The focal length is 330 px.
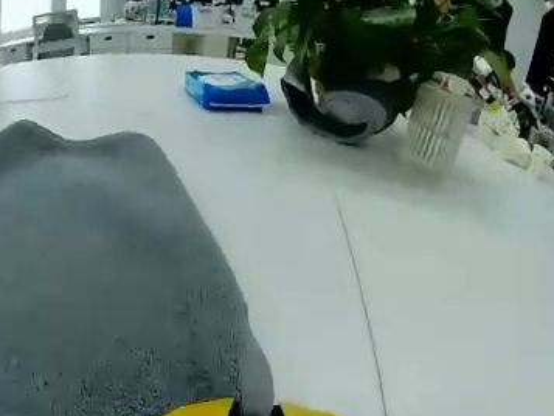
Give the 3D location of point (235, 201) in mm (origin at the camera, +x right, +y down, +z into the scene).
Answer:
(-35, -6, 277)

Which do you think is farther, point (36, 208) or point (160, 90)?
point (160, 90)

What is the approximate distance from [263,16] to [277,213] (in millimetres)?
441

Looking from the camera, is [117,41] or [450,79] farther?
[117,41]

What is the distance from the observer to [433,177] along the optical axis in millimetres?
433

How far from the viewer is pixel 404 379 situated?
15.7 cm

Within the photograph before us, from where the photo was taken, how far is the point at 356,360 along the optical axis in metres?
0.16

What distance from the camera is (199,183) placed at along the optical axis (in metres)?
0.29

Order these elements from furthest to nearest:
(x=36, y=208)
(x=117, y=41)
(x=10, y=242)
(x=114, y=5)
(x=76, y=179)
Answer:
(x=114, y=5)
(x=117, y=41)
(x=76, y=179)
(x=36, y=208)
(x=10, y=242)

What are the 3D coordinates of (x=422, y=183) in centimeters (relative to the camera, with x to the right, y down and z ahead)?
(19.2, -3.5, 40.2)

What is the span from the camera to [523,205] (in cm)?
46.5

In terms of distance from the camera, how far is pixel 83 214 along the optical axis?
19.9 cm

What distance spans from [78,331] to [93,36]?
9.659 feet

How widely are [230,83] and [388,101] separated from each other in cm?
25.0

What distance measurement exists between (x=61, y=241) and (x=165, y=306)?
9.4cm

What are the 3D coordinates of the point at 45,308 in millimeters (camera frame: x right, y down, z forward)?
(-121, 50, 135)

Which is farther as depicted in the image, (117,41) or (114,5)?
(114,5)

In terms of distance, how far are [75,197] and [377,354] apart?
0.23 metres

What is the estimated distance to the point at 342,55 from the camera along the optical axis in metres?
0.37

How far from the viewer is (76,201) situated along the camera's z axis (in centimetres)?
21.0

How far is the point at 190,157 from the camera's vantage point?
33.4cm

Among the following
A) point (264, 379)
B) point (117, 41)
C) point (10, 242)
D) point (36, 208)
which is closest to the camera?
point (264, 379)

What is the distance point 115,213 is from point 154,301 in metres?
0.09
